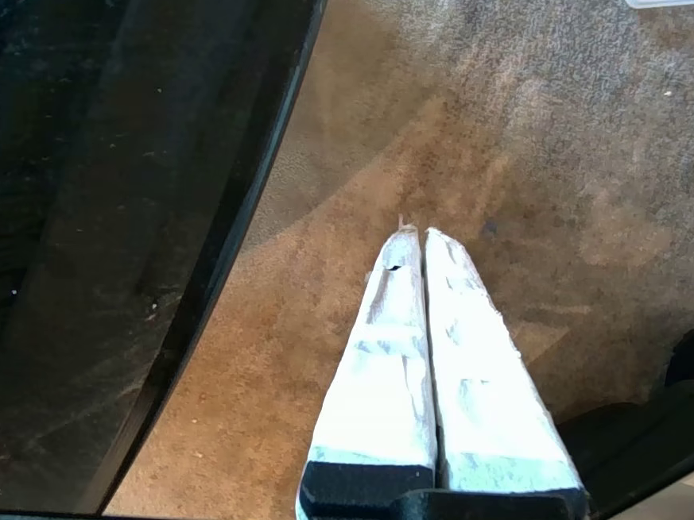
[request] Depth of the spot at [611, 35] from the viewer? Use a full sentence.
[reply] The spot at [611, 35] appears at a camera distance of 51 centimeters.
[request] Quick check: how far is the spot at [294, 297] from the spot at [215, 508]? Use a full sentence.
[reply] Measured point to point, the spot at [294, 297] and the spot at [215, 508] are 29 centimeters apart.
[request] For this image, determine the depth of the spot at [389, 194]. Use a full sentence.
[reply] The picture puts the spot at [389, 194] at a depth of 55 centimeters.
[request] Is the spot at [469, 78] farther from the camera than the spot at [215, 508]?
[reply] nope
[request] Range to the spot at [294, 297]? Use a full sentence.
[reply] The z-distance from the camera to the spot at [294, 297] is 58 centimeters.
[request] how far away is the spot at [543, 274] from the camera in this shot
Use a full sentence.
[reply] Relative to the camera, the spot at [543, 274] sits at a depth of 55 centimeters.
